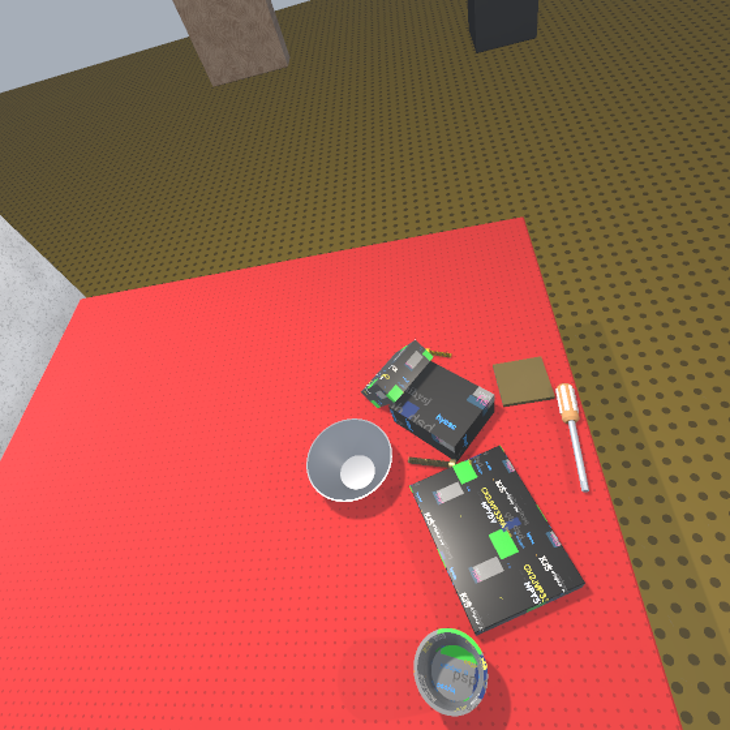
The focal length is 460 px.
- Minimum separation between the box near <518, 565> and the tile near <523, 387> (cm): 6 cm
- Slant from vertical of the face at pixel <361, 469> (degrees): 90 deg
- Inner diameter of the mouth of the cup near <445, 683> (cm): 5 cm
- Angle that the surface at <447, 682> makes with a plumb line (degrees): 90 deg
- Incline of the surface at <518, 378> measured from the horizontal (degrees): 0 deg
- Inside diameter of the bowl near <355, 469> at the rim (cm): 9 cm
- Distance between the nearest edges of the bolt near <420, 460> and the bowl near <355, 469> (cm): 3 cm
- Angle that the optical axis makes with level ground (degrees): 52 deg
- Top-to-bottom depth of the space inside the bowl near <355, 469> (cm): 4 cm
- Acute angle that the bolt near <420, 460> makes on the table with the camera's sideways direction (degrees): 13 deg
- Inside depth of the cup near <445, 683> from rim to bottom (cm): 5 cm
